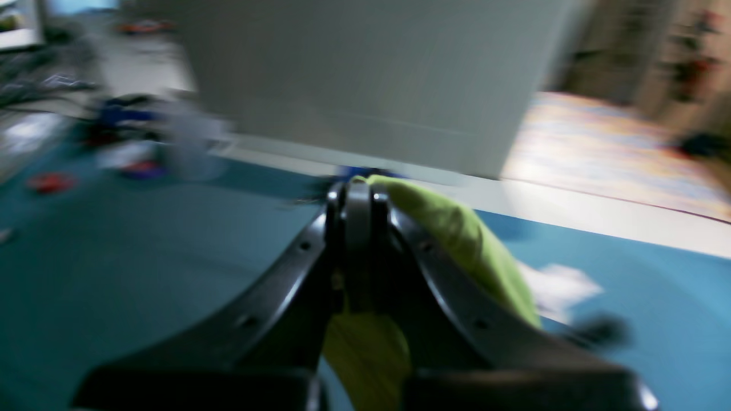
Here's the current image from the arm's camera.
[request] Please report how much more distance separates the camera from the point at (651, 258) than from the point at (171, 275). No need to be exact.
[reply] By about 15 cm.
[request] Check the photo: how much farther is the point at (353, 120) than the point at (469, 16)? No need to be exact.
[reply] 15 cm more distance.
[request] how far apart the point at (651, 258) and the point at (45, 168)
No need to be exact.
[reply] 108 cm
[request] does the point at (45, 168) sit further than 100 cm away from the lens
[reply] No.
